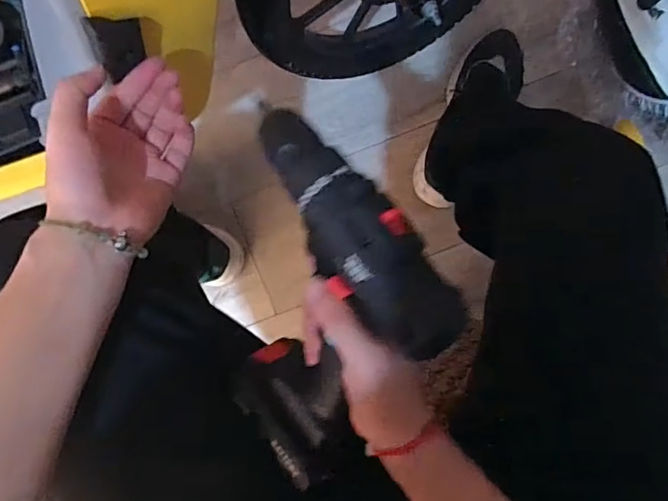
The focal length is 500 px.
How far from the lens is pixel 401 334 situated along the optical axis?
0.939 feet

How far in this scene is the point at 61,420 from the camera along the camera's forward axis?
1.001 feet

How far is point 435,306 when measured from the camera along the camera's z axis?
286 mm

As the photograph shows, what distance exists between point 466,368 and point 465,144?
269mm

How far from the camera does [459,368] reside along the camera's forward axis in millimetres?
519

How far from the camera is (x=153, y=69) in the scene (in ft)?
1.224

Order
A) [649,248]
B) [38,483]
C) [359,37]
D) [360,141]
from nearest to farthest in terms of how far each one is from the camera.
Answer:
[38,483], [649,248], [359,37], [360,141]

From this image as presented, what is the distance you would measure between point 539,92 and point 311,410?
2.085ft

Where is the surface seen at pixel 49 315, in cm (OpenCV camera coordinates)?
(-16.2, 3.6, 30.7)

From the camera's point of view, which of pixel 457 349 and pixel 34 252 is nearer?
pixel 34 252

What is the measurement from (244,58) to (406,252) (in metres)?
0.595

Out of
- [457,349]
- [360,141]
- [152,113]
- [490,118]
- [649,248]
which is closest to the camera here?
[649,248]

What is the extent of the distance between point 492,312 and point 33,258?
403 mm

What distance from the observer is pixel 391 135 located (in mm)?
786

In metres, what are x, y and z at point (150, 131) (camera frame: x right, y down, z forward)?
(-0.138, -0.092, 0.393)

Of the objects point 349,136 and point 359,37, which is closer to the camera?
point 359,37

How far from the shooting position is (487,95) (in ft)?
2.097

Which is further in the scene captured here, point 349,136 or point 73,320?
point 349,136

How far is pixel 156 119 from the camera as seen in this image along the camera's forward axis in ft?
1.283

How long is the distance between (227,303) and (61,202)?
53.9cm

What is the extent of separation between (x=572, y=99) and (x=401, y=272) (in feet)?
1.998

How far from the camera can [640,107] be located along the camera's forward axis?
0.669 m

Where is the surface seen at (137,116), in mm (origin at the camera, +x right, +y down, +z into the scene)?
(-145, -102, 386)
